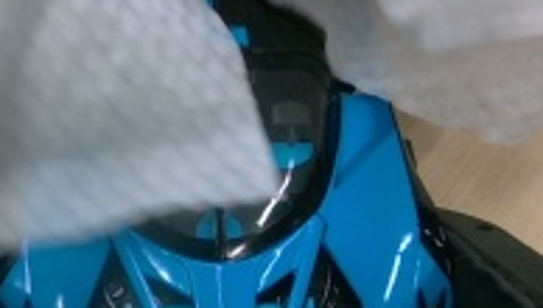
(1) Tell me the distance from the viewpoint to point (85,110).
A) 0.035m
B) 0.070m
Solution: B
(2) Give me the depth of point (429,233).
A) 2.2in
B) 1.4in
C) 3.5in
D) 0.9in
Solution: C
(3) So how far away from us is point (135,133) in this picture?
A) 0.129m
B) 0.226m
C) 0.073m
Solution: C
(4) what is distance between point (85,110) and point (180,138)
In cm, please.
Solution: 1.2cm
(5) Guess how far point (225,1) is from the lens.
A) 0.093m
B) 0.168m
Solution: A
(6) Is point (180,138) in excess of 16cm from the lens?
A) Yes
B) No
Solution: B
